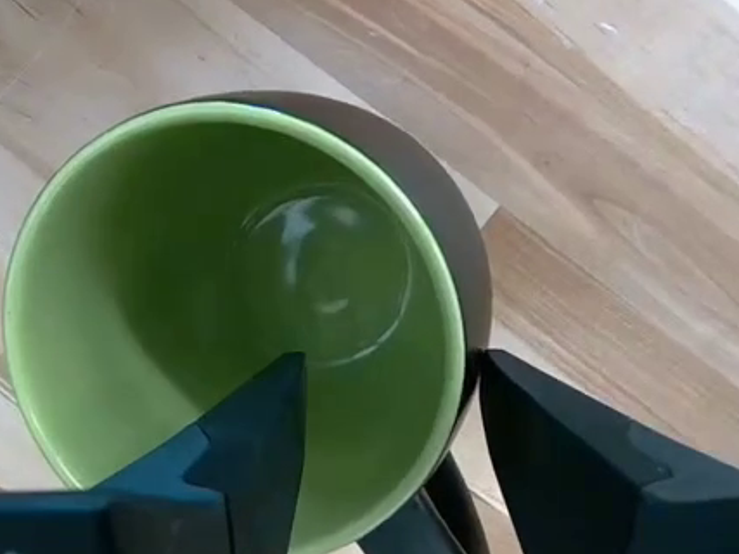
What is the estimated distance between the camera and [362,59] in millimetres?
187

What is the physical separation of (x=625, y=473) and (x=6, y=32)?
239mm

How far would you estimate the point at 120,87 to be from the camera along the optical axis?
0.198m

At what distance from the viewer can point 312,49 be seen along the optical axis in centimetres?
18.8

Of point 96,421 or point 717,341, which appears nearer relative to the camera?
point 96,421

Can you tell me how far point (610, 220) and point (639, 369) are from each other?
52 millimetres

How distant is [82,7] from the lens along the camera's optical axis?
0.194 m

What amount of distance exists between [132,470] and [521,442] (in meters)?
0.056

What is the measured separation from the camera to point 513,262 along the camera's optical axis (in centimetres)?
19.3

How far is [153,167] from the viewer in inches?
4.14

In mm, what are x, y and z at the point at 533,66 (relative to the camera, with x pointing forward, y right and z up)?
(182, 53, 68)

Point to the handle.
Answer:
(449, 520)

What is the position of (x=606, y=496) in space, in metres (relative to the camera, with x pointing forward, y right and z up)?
(0.066, 0.027, -0.025)

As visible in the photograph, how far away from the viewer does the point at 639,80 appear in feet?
0.589

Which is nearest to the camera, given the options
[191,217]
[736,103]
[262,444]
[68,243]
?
[262,444]

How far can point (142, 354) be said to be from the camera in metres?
0.123

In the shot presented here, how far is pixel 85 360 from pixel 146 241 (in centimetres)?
2.8

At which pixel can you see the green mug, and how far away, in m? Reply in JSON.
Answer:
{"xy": [215, 295], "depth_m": 0.145}
